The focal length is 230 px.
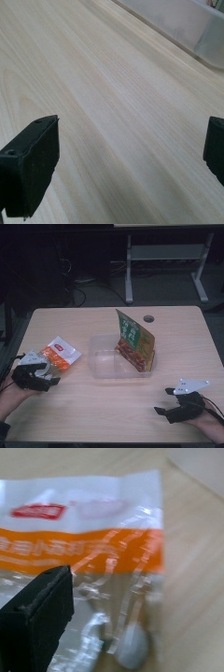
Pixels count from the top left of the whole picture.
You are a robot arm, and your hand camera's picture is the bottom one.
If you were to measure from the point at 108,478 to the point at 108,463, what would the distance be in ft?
0.161

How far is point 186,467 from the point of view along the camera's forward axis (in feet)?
0.756

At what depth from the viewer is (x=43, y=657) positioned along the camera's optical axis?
7.2cm

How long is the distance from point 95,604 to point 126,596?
0.022 m

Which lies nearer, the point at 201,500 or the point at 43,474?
the point at 201,500

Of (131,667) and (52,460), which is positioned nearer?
(131,667)

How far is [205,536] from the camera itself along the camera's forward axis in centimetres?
20.1

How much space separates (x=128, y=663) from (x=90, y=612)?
4.0 centimetres

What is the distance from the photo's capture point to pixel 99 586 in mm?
163

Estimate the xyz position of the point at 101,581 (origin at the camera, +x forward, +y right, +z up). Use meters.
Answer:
(0.165, -0.007, -0.015)

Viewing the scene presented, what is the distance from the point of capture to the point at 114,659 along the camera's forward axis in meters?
0.141

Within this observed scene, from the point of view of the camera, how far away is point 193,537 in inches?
7.97

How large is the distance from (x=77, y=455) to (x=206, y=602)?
21.5 cm

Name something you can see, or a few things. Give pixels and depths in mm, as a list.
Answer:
- orange-banded packet [76,564]: 173 mm

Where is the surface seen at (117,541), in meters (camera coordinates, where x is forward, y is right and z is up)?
(0.177, 0.005, 0.014)

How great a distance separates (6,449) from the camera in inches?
11.39

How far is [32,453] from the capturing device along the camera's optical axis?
0.280 m

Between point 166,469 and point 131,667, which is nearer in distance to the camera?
point 131,667
